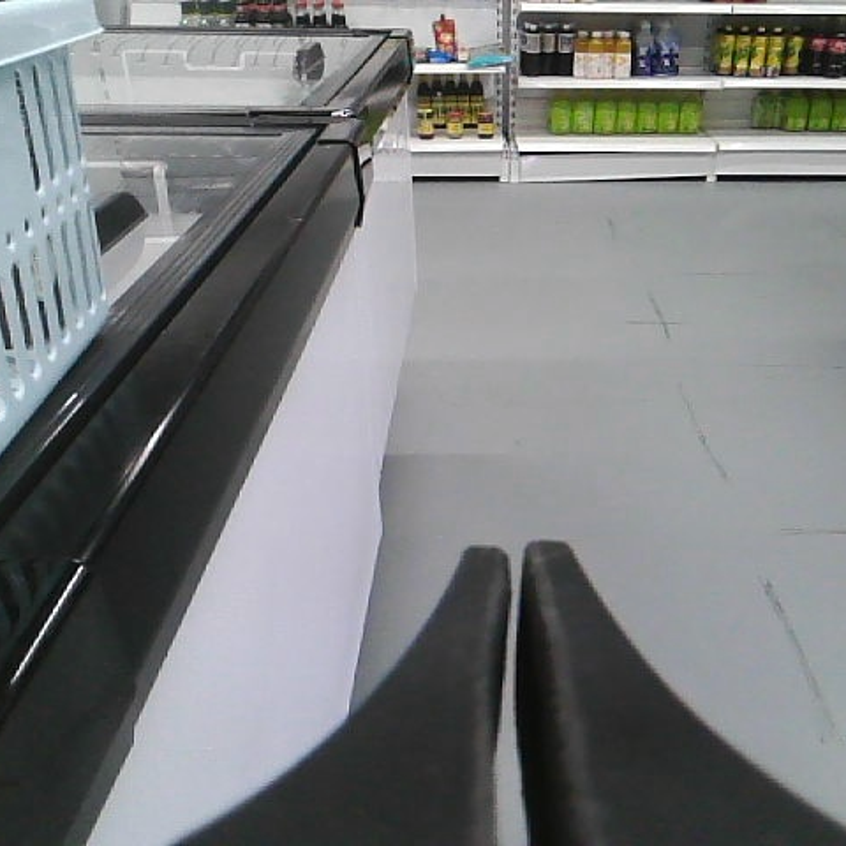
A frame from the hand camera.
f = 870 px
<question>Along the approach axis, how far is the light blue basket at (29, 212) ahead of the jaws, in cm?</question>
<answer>About 24.1 cm</answer>
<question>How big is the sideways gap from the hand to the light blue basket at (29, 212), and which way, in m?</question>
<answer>0.185 m to the left</answer>
